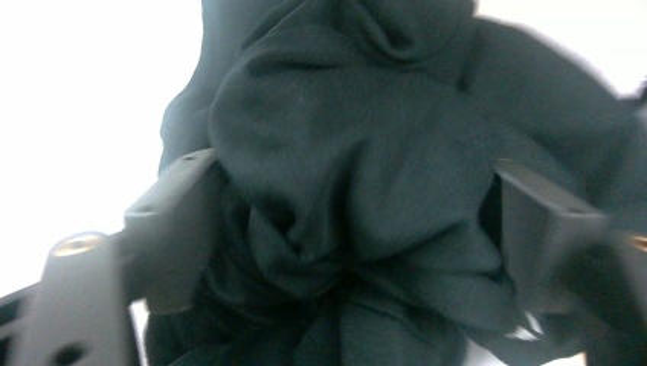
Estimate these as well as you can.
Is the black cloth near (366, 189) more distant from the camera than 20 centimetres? no
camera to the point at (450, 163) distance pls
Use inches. Roughly 3.7 inches from the viewpoint.
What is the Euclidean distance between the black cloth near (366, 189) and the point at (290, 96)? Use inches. Just about 1.4 inches.
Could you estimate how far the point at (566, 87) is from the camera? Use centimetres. The point at (566, 87) sits about 11.9 centimetres away.
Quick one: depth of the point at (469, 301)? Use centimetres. It's 9.1 centimetres away.
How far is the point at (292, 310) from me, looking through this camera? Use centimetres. Somewhere near 11.2 centimetres.
